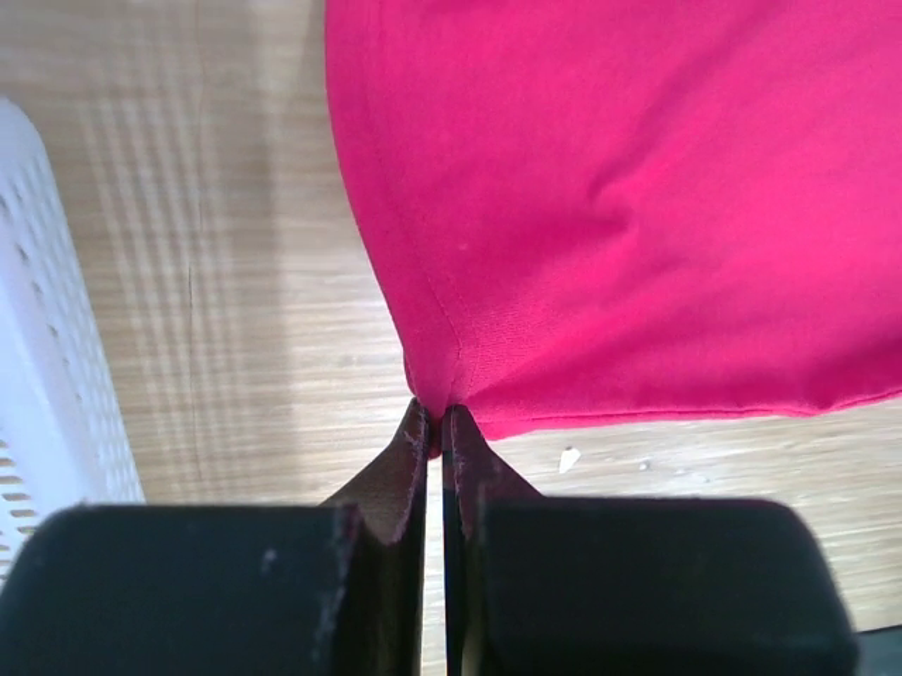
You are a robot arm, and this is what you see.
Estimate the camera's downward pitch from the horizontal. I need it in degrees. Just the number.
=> 58
